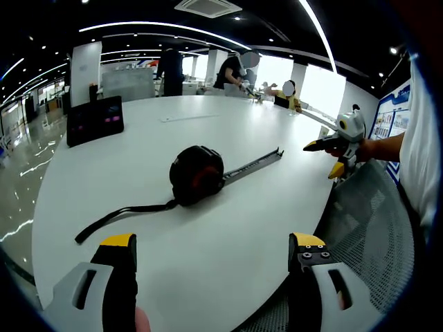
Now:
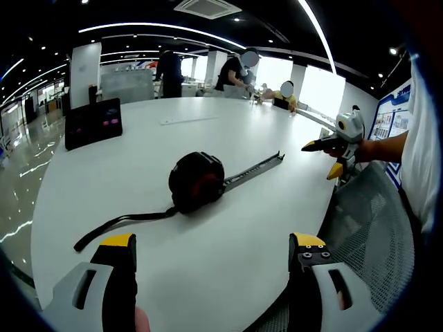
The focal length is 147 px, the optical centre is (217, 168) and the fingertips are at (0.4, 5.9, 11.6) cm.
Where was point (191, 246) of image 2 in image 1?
[190, 238]
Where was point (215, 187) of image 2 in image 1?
[215, 180]
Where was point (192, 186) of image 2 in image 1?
[191, 178]
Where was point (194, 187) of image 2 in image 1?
[194, 179]
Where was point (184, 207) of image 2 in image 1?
[184, 200]
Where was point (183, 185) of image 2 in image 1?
[184, 178]
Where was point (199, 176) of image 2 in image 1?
[198, 168]
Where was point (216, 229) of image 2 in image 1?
[215, 221]
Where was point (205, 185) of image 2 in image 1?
[204, 177]
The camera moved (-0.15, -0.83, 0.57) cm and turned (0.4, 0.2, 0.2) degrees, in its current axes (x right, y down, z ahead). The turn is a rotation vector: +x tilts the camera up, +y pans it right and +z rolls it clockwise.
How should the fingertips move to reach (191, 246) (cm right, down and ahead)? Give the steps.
Match in image 1: (190, 238)
Lens distortion: too large to triangulate
Estimated depth ≈ 18.0 cm
Right of the camera ≈ -3.6 cm
Down from the camera ≈ 10.7 cm
From the fingertips = (right, down, depth) - fingertips = (-3.6, 10.7, 18.0) - (0.4, 5.9, 11.6) = (-4.0, 4.8, 6.4) cm
Is that point where the fingertips would close? no
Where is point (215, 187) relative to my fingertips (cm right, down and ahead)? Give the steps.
Match in image 1: (215, 180)
Lens distortion: small
With the camera's turn undone = (215, 180) rotated by (-0.4, -0.2, -0.2) degrees = (215, 181)
Shift in y = 181 - 187 = -6 px, too small to triangulate
Estimated depth ≈ 22.8 cm
Right of the camera = (x - centre x) × depth / focal length = (215 - 217) × 22.8 / 147 = -0.3 cm
Down from the camera = (y - centre y) × depth / focal length = (187 - 168) × 22.8 / 147 = 2.9 cm
From the fingertips = (right, down, depth) - fingertips = (-0.3, 2.9, 22.8) - (0.4, 5.9, 11.6) = (-0.7, -3.0, 11.2) cm
Is that point where the fingertips would close? no
